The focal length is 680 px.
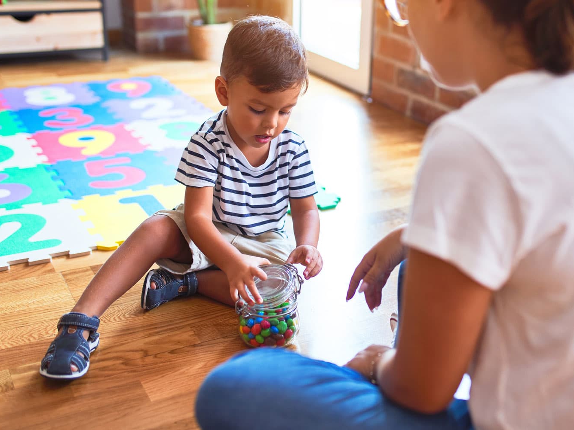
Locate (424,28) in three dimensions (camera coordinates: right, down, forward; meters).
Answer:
(0.14, -0.19, 0.68)

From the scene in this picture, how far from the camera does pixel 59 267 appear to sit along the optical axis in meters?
1.54

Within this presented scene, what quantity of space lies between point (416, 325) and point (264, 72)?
0.72 meters

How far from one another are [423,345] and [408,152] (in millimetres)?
1786

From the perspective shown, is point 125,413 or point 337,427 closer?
point 337,427

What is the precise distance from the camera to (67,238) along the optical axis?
5.42 feet

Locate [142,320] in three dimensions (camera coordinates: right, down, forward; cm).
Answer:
(-29, 21, 135)

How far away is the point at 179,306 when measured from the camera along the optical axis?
4.59 feet

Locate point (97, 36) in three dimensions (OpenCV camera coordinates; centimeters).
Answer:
(-97, -92, 348)

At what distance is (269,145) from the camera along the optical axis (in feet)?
4.48

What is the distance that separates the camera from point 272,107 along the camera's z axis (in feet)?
4.11

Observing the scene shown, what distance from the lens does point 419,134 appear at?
2544mm

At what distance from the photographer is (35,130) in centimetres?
243

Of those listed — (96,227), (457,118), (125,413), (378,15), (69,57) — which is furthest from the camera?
(69,57)

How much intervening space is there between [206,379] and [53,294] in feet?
2.63

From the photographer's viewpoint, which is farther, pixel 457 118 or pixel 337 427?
pixel 337 427

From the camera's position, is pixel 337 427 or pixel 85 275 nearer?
pixel 337 427

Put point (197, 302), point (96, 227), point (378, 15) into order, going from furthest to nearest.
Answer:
point (378, 15), point (96, 227), point (197, 302)

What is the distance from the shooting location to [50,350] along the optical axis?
1.18 m

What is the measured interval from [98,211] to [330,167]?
2.49 ft

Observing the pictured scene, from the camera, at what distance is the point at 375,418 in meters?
0.68

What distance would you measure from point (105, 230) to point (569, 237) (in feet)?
4.36

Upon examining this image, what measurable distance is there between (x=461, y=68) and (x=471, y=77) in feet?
0.05
